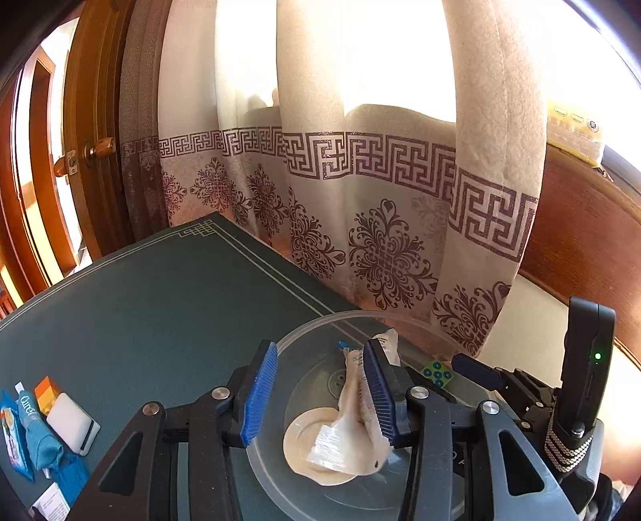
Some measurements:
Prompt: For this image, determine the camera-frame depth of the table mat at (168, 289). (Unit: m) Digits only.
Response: 0.318

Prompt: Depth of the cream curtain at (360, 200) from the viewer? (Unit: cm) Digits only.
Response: 27.4

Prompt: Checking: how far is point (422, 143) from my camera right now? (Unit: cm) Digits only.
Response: 18.3

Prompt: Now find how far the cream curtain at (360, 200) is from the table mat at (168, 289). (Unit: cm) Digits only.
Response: 29.8

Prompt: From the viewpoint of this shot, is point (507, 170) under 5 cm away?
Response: No.

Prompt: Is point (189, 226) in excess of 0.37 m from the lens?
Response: Yes.

